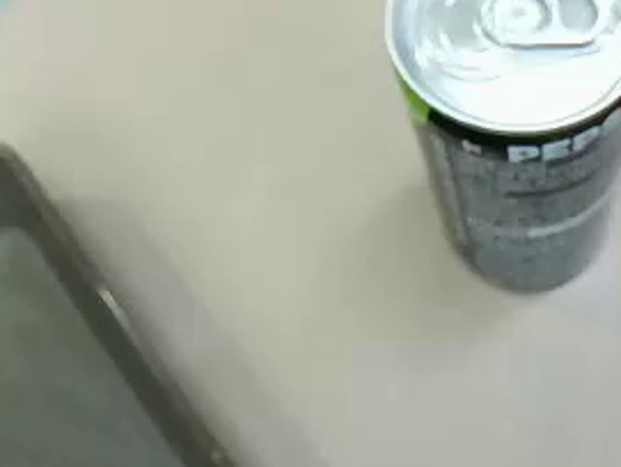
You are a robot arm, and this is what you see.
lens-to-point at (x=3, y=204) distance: 10.5 in
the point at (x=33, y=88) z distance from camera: 11.6 in
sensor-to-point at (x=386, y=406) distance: 9.6 in
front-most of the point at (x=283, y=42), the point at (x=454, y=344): The point at (x=454, y=344)
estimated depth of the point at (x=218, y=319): 10.2 in
